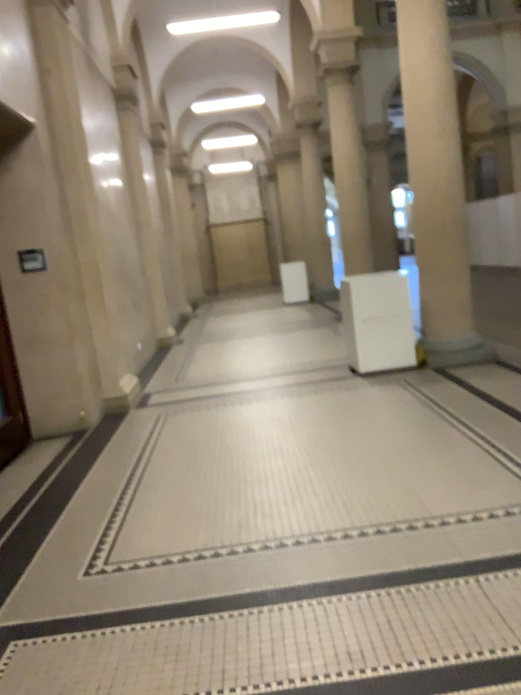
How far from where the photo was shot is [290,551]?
278 centimetres

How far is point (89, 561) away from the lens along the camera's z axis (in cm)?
293

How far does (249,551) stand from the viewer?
111 inches

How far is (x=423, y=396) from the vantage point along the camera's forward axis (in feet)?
16.4

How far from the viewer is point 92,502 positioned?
3676 mm

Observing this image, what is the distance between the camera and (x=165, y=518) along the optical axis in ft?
10.9

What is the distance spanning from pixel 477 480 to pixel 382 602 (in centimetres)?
121

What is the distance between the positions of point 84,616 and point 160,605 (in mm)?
320

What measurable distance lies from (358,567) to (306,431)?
196 centimetres

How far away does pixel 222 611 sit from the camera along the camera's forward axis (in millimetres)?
2385

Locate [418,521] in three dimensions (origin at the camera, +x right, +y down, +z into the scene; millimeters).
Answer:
(764, 859, 2877)

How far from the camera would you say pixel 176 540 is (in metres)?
3.04

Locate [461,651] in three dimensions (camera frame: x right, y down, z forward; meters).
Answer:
(0.67, 1.03, 1.99)

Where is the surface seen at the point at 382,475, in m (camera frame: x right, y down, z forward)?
(0.72, 0.77, 3.50)

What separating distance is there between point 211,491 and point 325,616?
4.81 feet

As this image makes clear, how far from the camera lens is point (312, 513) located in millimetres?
3133
